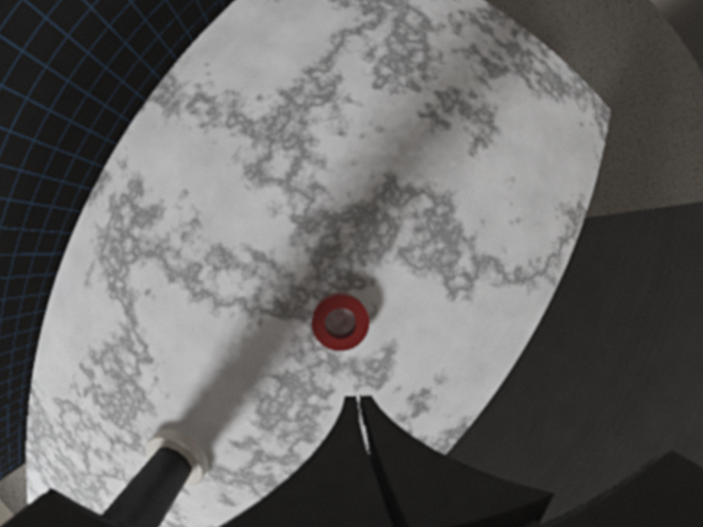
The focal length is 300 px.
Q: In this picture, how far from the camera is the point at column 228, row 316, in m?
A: From the viewpoint of this photo, the point at column 228, row 316 is 0.308 m away.
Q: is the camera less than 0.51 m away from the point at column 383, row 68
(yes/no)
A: Yes
